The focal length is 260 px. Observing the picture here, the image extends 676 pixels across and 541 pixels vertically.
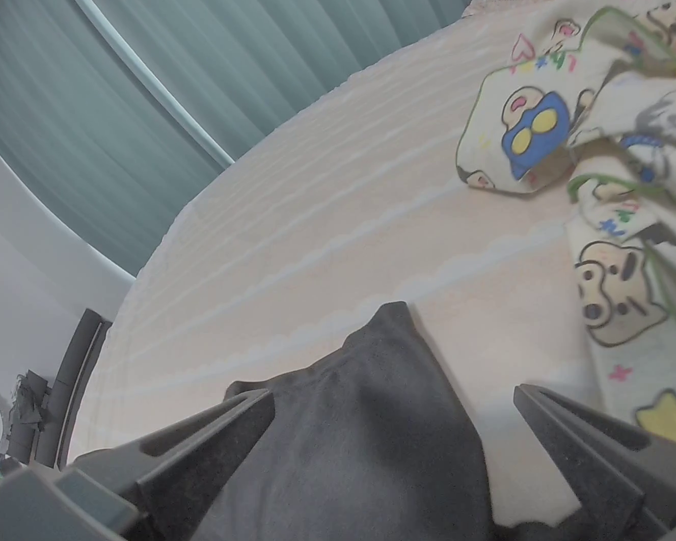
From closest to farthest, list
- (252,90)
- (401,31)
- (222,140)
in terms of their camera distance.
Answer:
(401,31) → (252,90) → (222,140)

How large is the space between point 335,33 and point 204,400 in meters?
1.36

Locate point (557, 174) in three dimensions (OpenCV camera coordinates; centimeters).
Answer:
(12.8, -5.7, 11.7)

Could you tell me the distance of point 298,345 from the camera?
18.3 centimetres

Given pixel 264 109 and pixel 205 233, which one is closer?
pixel 205 233

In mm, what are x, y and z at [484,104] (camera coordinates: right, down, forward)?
(86, -102, 127)

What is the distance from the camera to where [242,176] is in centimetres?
72.0

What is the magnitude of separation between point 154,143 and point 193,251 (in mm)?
1234

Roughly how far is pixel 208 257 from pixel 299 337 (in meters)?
0.34

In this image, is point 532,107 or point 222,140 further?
point 222,140

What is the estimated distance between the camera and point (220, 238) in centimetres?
46.6

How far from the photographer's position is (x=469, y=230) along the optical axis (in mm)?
147

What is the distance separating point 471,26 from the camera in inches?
18.34

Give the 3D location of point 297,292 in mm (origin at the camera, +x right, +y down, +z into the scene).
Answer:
(-34, 18, 221)

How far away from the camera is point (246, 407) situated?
0.265 feet

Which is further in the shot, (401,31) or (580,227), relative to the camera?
(401,31)

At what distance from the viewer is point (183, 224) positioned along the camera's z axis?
35.96 inches

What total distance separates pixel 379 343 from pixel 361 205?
147 mm

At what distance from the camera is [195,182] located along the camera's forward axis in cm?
147.9

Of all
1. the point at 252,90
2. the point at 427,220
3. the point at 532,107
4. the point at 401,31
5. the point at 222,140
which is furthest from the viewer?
the point at 222,140

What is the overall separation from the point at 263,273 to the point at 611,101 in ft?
0.99

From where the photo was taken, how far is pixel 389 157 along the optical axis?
263mm

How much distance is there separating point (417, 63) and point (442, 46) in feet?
0.32
